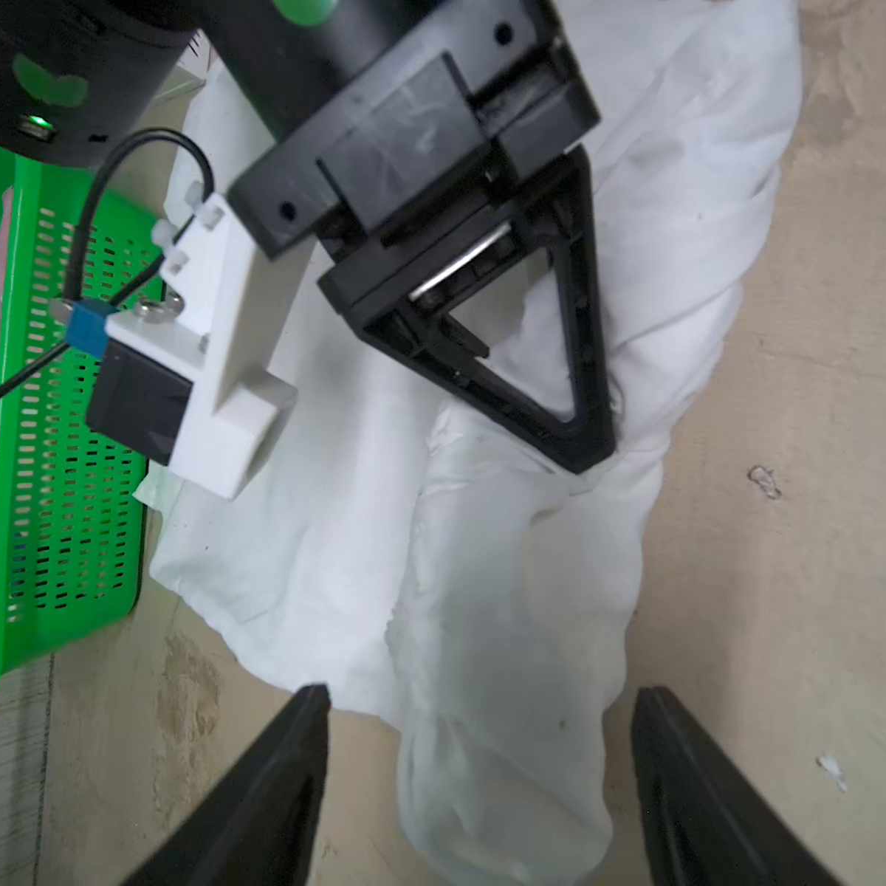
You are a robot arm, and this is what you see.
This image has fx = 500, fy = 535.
Operator: Quick check: fingertips to the green basket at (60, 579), along the approach axis, how far?
Robot: 19.0 cm
Operator: In which lateral direction, left or right, does the green basket sit relative to the gripper?
Robot: left
